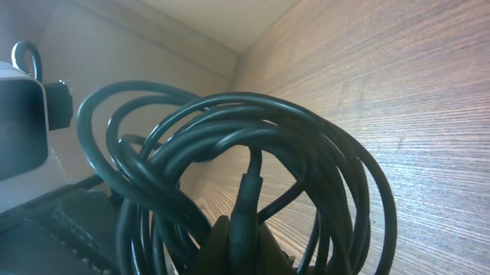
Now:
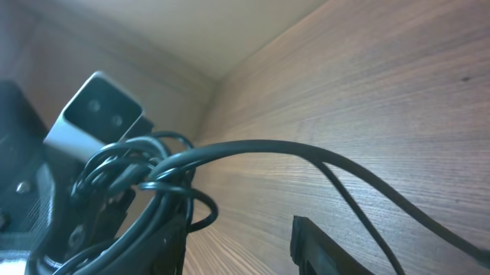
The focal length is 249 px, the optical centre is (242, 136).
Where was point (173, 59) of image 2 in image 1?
[194, 32]
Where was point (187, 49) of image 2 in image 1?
[208, 19]
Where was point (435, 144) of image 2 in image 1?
out of view
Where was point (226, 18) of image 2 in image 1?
out of view
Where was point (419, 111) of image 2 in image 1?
out of view
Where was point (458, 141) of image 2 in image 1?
out of view
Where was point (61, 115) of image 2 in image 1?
moved
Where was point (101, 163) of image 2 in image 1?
moved
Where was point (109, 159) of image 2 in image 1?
moved
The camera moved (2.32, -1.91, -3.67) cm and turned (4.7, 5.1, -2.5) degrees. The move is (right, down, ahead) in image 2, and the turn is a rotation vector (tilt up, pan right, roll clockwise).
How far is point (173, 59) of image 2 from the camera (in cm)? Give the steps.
Same point in image 1: (194, 32)
Lens distortion: small
With the camera's turn undone = (194, 32) rotated by (-4.7, -5.1, 2.5) degrees = (177, 51)
Parallax in y = 51 - 59 = -8 px, too small to triangulate
Estimated depth: about 95.1 cm
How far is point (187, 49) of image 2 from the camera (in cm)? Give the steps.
Same point in image 1: (208, 19)
Lens distortion: small
With the camera's turn undone = (208, 19) rotated by (-4.7, -5.1, 2.5) degrees = (191, 40)
Parallax in y = 40 - 49 = -9 px, too small to triangulate
Estimated depth: about 87.5 cm
